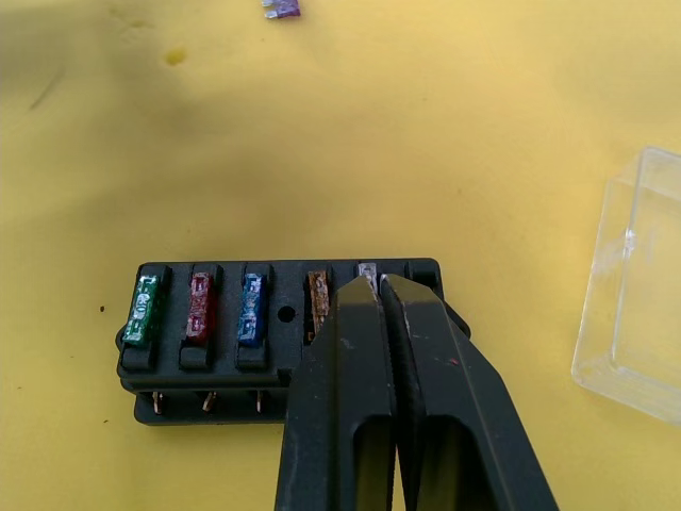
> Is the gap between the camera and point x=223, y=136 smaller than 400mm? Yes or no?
yes
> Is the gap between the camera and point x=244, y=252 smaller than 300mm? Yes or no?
yes
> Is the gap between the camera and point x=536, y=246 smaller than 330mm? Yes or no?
yes
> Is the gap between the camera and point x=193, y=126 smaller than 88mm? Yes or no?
no
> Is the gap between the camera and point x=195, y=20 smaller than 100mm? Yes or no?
no
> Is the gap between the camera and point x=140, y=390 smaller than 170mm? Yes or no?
yes
